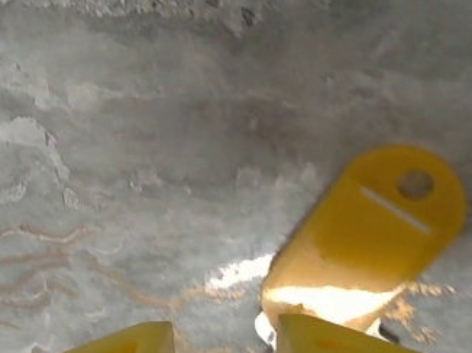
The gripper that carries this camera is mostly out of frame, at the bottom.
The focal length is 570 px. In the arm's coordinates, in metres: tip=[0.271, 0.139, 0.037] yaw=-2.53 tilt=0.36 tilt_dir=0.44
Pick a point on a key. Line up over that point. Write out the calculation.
Key: at (369, 224)
Spot straight below the gripper: (265, 264)
Error right in the image ≈ 0.020 m
Error up in the image ≈ 0.014 m
Image right, in the arm's axes = (cos(yaw), sin(yaw)) = (cos(-2.53), sin(-2.53)) = (-0.819, -0.574)
Image up, in the arm's axes = (-sin(yaw), cos(yaw)) = (0.574, -0.819)
Move = error right × image right + error up × image up = 0.020 × (-0.819, -0.574) + 0.014 × (0.574, -0.819) = (-0.008, -0.023) m
New position = tip + move = (0.271, 0.139) + (-0.008, -0.023) = (0.263, 0.116) m
Distance to move = √((-0.008)² + (-0.023)²) = 0.024 m
Lined up before moving (within 0.02 m)? 0.024 ≥ 0.02, so no
